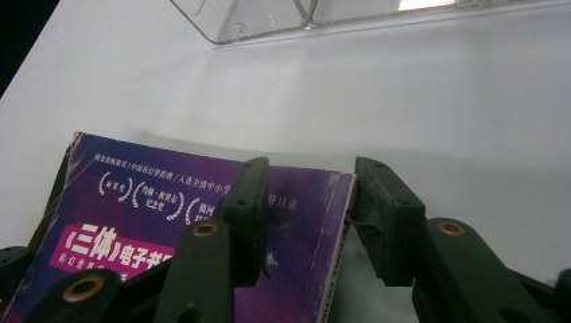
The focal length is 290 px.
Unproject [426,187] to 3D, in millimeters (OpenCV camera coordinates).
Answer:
(53, 10, 110)

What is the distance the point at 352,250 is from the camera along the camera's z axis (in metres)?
0.12

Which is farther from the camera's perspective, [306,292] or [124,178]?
[124,178]

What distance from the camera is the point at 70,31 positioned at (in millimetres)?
369

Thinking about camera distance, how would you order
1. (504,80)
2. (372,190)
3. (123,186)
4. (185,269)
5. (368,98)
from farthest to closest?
(123,186)
(368,98)
(504,80)
(372,190)
(185,269)

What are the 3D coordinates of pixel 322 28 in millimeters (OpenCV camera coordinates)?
(21, -76, 166)

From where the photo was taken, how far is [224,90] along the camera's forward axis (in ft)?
0.61

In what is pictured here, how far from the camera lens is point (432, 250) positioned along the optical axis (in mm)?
61

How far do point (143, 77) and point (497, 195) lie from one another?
0.819ft

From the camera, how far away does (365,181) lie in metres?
0.09

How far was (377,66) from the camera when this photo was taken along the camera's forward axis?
0.14 metres

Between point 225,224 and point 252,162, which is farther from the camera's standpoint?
point 252,162

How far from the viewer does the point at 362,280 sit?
0.358 ft

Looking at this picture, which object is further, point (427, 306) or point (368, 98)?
point (368, 98)

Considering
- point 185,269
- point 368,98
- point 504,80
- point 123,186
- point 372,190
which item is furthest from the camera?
point 123,186

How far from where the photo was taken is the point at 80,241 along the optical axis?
0.518ft

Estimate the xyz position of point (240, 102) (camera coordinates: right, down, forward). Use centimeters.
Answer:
(-2.7, -3.5, 17.4)

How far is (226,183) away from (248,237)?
4.8cm

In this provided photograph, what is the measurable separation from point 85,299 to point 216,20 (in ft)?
0.66

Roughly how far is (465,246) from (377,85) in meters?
0.09

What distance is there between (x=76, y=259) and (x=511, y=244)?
19.5 cm

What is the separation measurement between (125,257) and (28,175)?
211mm

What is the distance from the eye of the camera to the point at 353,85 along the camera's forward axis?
142mm
